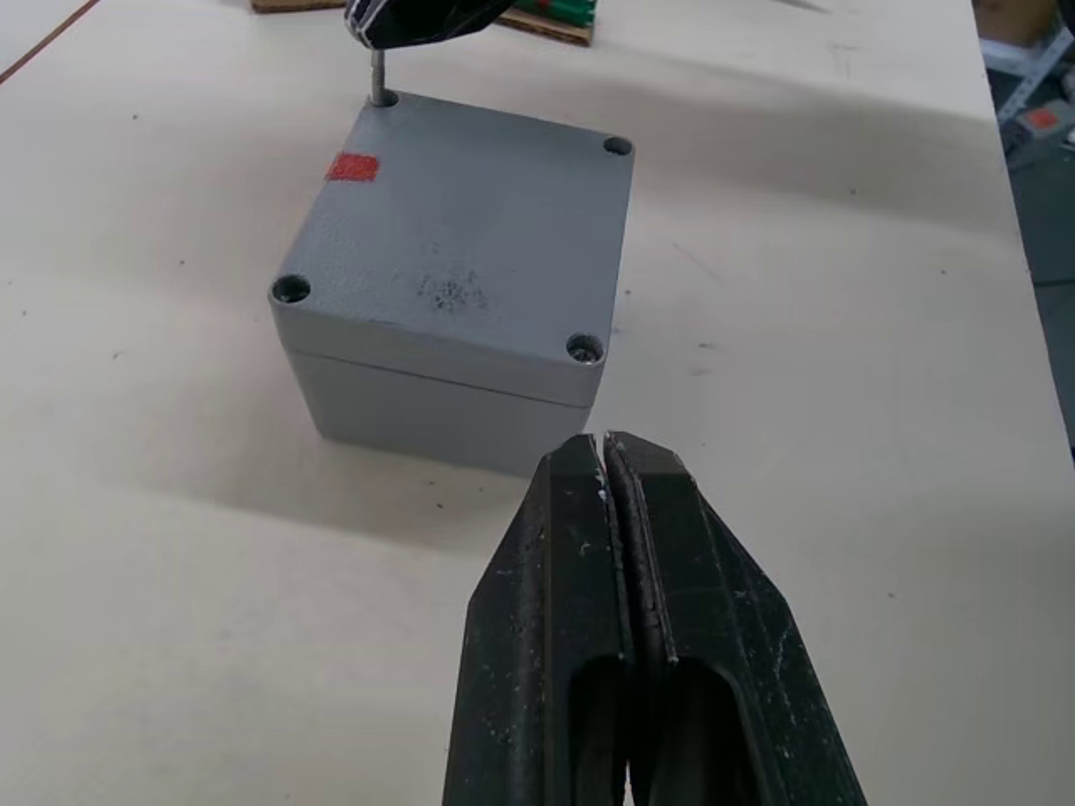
Operator: how wide the box seen at (442, 294) is? [inches] Tell me briefly.
Robot: Something like 2.8 inches.
Operator: What's the distance from my viewpoint to the box seen at (442, 294)? [inches] Answer in a sentence.
Robot: It's roughly 5.6 inches from the lens.
